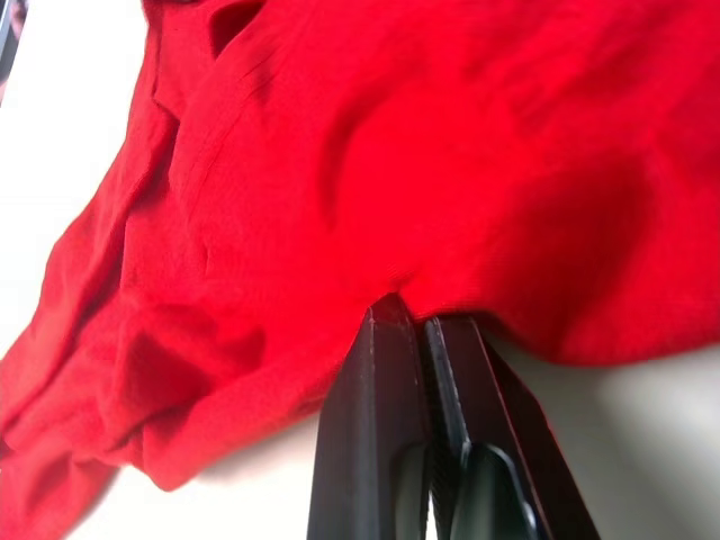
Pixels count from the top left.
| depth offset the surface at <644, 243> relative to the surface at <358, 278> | -0.9 in. |
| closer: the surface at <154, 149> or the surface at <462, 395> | The surface at <462, 395>. |
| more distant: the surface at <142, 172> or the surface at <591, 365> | The surface at <142, 172>. |
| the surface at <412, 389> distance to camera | 2.4 in. |
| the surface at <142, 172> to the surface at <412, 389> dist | 6.6 in. |
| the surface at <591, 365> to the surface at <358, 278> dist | 2.0 in. |
